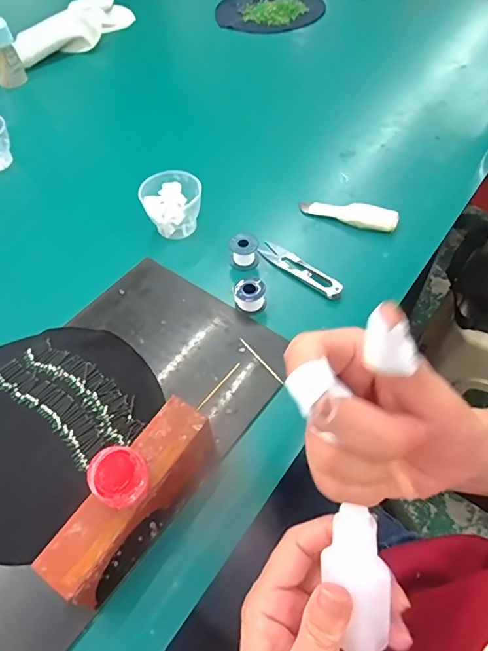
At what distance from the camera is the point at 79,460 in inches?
13.88

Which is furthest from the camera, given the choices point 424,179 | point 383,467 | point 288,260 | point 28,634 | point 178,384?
point 424,179

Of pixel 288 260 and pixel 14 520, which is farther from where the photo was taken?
pixel 288 260

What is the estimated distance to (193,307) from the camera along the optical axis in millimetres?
439

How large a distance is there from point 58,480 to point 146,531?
0.261 feet

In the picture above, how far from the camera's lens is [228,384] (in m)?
0.39

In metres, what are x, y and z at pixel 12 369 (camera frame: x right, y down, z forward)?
(-0.204, 0.038, 0.404)

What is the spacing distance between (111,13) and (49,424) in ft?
2.78

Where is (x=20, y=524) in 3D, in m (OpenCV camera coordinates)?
(-0.161, 0.143, 0.331)

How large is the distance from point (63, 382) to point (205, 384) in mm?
122

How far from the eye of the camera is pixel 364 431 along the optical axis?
0.19 meters

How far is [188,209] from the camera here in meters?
0.50

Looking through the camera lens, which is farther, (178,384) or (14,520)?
(178,384)

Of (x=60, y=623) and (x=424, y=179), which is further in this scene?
(x=424, y=179)

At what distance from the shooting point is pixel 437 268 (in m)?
1.43

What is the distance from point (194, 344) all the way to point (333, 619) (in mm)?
245

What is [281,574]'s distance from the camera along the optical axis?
0.25m

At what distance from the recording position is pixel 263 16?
2.740 feet

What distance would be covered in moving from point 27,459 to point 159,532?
0.12 m

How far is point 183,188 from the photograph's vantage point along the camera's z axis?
503 mm

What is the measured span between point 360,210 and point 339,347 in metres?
0.33

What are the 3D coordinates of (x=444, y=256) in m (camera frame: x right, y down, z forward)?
(0.648, -0.223, 1.481)

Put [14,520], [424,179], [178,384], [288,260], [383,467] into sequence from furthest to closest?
[424,179], [288,260], [178,384], [14,520], [383,467]
